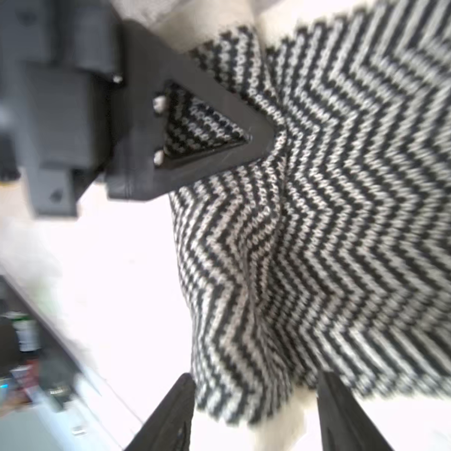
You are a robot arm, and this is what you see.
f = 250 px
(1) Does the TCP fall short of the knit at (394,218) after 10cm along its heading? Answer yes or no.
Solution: No
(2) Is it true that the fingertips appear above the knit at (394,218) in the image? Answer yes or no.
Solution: No
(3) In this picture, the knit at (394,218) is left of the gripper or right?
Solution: right
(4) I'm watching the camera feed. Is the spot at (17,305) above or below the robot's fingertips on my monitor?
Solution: Above
